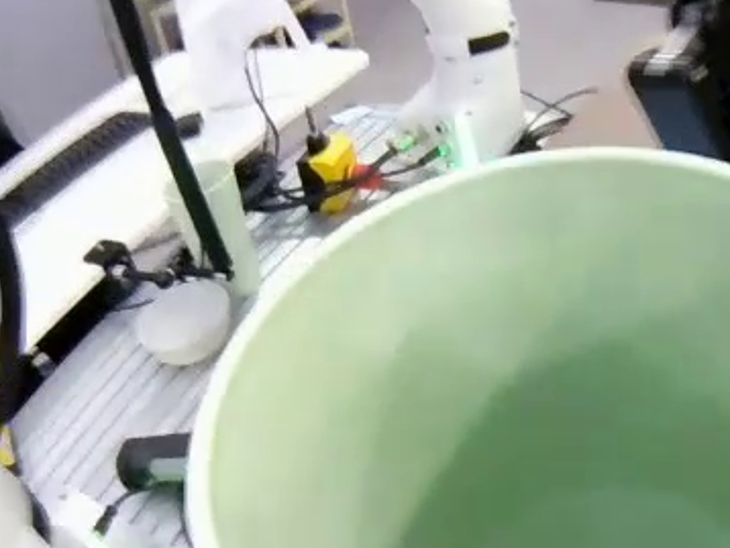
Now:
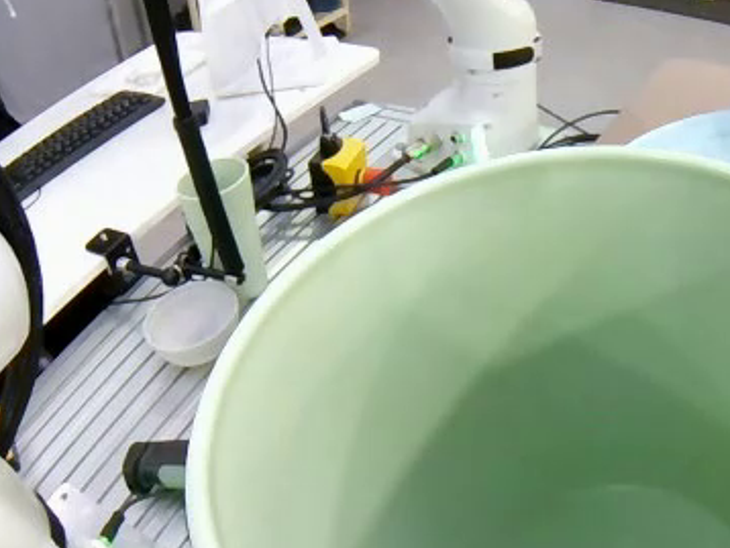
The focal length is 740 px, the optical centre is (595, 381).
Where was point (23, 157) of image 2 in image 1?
[26, 181]
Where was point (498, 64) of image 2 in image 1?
[474, 49]
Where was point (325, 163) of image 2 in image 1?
[313, 161]
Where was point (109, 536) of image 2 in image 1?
[101, 530]
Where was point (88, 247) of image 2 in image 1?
[86, 258]
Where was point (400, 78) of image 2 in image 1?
[404, 88]
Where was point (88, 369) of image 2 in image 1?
[88, 376]
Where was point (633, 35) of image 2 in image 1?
[633, 31]
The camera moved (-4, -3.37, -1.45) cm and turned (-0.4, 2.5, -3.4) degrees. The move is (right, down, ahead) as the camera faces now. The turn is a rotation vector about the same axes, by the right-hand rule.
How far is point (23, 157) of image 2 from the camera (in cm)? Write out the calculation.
Same point in image 1: (26, 181)
Lens distortion: too large to triangulate
Depth by eye ≈ 91.0 cm
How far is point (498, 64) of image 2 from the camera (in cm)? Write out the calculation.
Same point in image 1: (474, 49)
Lens distortion: too large to triangulate
Depth by eye ≈ 86.1 cm
